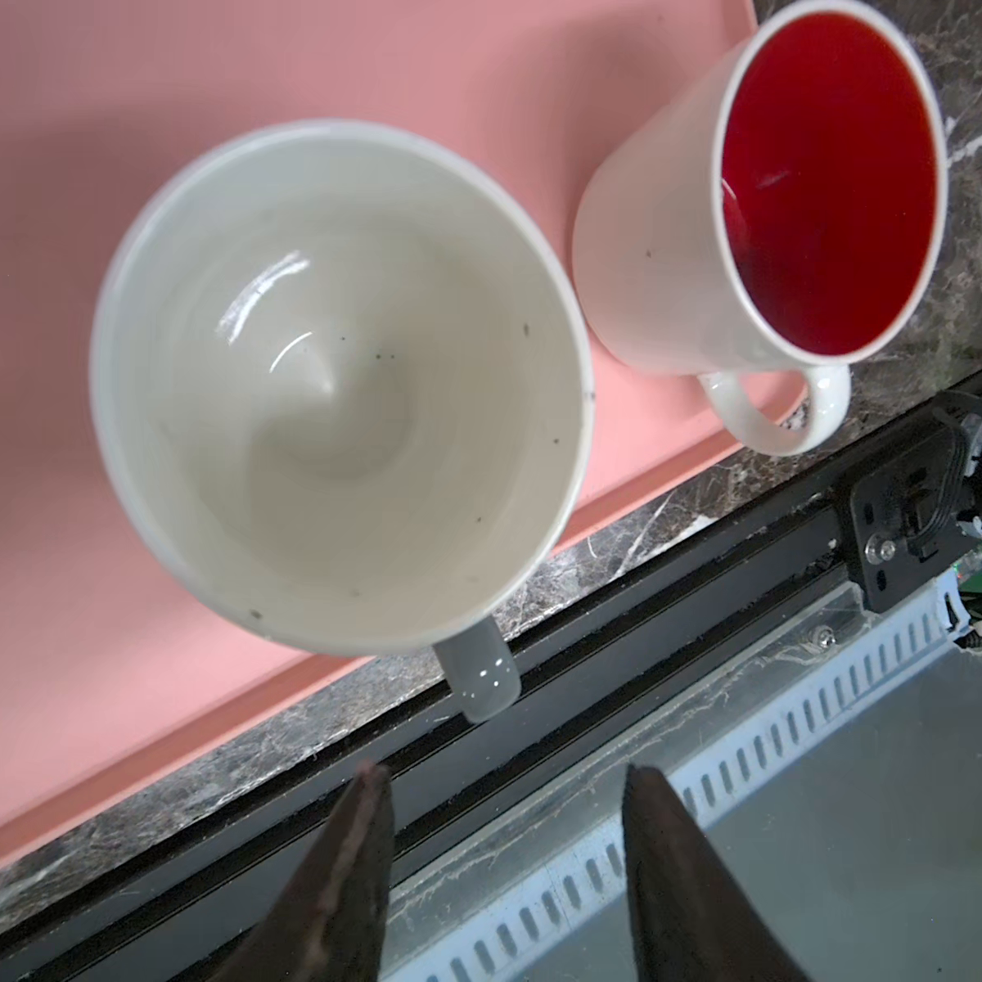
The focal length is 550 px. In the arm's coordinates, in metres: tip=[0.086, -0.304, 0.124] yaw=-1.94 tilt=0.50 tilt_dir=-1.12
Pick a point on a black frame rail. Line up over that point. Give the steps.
Black frame rail: at (657, 628)
Spot straight below the gripper: (389, 609)
Offset right in the picture ≈ 0.118 m
Offset up in the picture ≈ -0.022 m
Picture right, in the arm's axes = (cos(yaw), sin(yaw)) = (cos(-1.94), sin(-1.94)) = (-0.361, -0.933)
Picture up, in the arm's axes = (-sin(yaw), cos(yaw)) = (0.933, -0.361)
Move = offset right × picture right + offset up × picture up = 0.118 × (-0.361, -0.933) + (-0.022) × (0.933, -0.361) = (-0.063, -0.102) m
Goal = tip + move = (0.086, -0.304) + (-0.063, -0.102) = (0.023, -0.406) m
Distance to move = √((-0.063)² + (-0.102)²) = 0.120 m
Lined up before the move (within 0.02 m)? 0.120 ≥ 0.02, so no
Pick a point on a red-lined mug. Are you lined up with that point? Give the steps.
Red-lined mug: at (761, 216)
Spot straight below the gripper: (389, 609)
Offset right in the picture ≈ 0.137 m
Offset up in the picture ≈ 0.134 m
Picture right, in the arm's axes = (cos(yaw), sin(yaw)) = (cos(-1.94), sin(-1.94)) = (-0.361, -0.933)
Picture up, in the arm's axes = (-sin(yaw), cos(yaw)) = (0.933, -0.361)
Move = offset right × picture right + offset up × picture up = 0.137 × (-0.361, -0.933) + 0.134 × (0.933, -0.361) = (0.076, -0.176) m
Goal = tip + move = (0.086, -0.304) + (0.076, -0.176) = (0.162, -0.480) m
Distance to move = √(0.076² + (-0.176)²) = 0.192 m
Lined up (within 0.02 m)? 0.192 ≥ 0.02, so no
